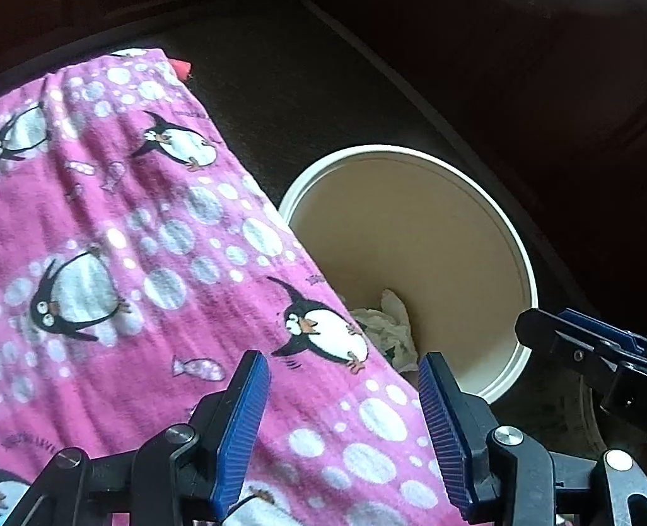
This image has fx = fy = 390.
Q1. How much more depth does pixel (274, 27) have than pixel (130, 244) (cm)? Just the number.
A1. 100.4

Q2. How much more depth does pixel (644, 185) have than pixel (451, 219) (cm)? Just the number.
A2. 22.6

Q3. How much more depth does pixel (526, 205) have than pixel (486, 366) (cm)? Just the number.
A3. 61.5

Q4. What's the distance to pixel (104, 91) from the camera position (cm)? Just the number.
A4. 22.4

Q5. How far do you reckon pixel (451, 219) is from pixel (526, 205) (cm)? Just the number.
A5. 69.3

